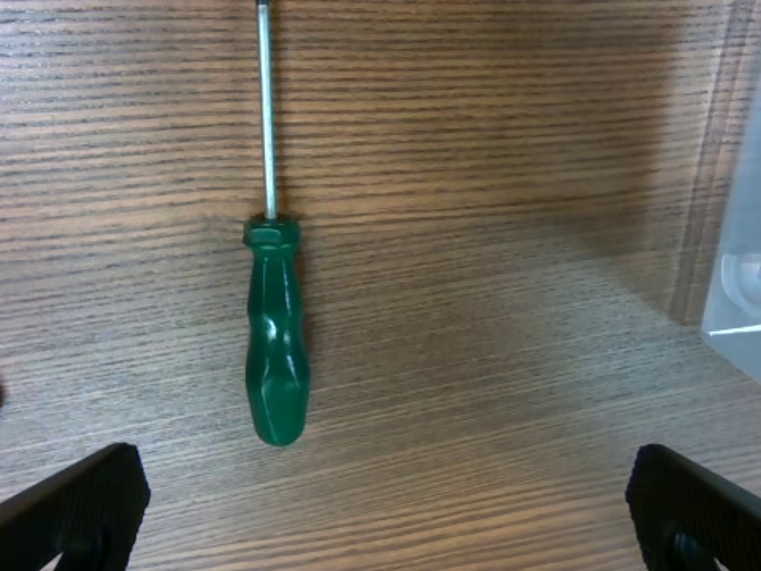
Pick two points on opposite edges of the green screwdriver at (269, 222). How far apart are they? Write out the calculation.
Physical size ≈ 1.3 cm
Endpoints: (246, 223), (295, 222)
Apparent size = √((295 − 246)² + (223 − 222)²) = 49 px
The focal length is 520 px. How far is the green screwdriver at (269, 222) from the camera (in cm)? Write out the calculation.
Distance from the camera = focal length × physical size / apparent size = 520 × 1.3 / 49 = 13.8 cm
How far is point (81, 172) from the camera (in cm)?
13.4
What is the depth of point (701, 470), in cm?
7.9
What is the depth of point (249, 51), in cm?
13.1
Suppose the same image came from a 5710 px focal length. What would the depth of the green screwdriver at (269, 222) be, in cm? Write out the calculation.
Distance from the camera = focal length × physical size / apparent size = 5710 × 1.3 / 49 = 151.5 cm
